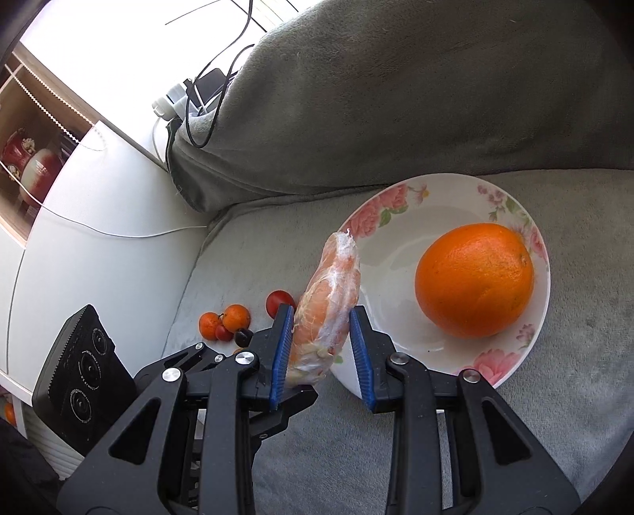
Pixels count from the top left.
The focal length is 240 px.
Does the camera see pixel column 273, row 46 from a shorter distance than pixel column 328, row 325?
No

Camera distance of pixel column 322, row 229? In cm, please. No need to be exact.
The depth is 28cm.

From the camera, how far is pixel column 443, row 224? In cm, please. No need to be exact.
I'd estimate 18cm.

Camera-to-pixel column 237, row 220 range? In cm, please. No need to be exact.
The camera is 45cm from pixel column 237, row 220.

